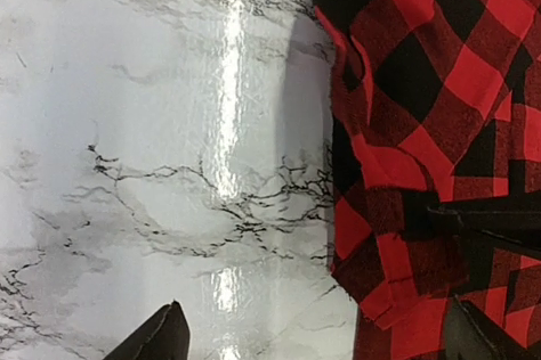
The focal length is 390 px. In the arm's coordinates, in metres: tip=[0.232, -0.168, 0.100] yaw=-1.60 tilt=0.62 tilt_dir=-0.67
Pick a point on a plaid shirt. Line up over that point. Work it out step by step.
Plaid shirt: at (492, 31)
Going straight down, the gripper lands at: (241, 246)
Gap right in the image ≈ 0.166 m
Gap up in the image ≈ 0.124 m
Image right, in the arm's axes = (cos(yaw), sin(yaw)) = (cos(-1.60), sin(-1.60)) = (-0.029, -1.000)
Image up, in the arm's axes = (-sin(yaw), cos(yaw)) = (1.000, -0.029)
Move = gap right × image right + gap up × image up = 0.166 × (-0.029, -1.000) + 0.124 × (1.000, -0.029) = (0.119, -0.170) m
New position = tip + move = (0.232, -0.168) + (0.119, -0.170) = (0.351, -0.338) m
Distance to move = √(0.119² + (-0.170)²) = 0.208 m
Lined up before the move (within 0.02 m)? 0.208 ≥ 0.02, so no
